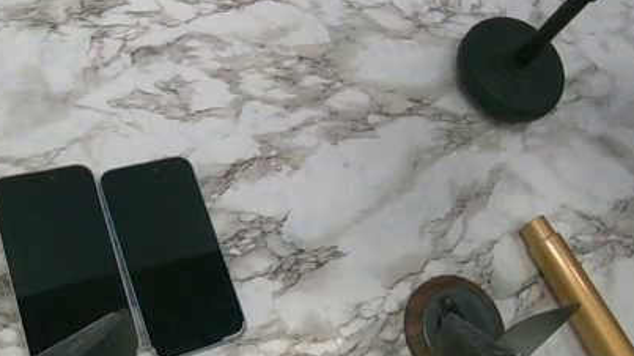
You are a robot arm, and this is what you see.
Prompt: If the phone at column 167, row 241 were pushed directly away from the centre of the photo, which way would it move in the image, left or right?
Options: left | right
Response: left

Prompt: If the camera swivels sideways, in which direction, right or left, is the phone lost before it is ever centred?
Options: right | left
Response: right

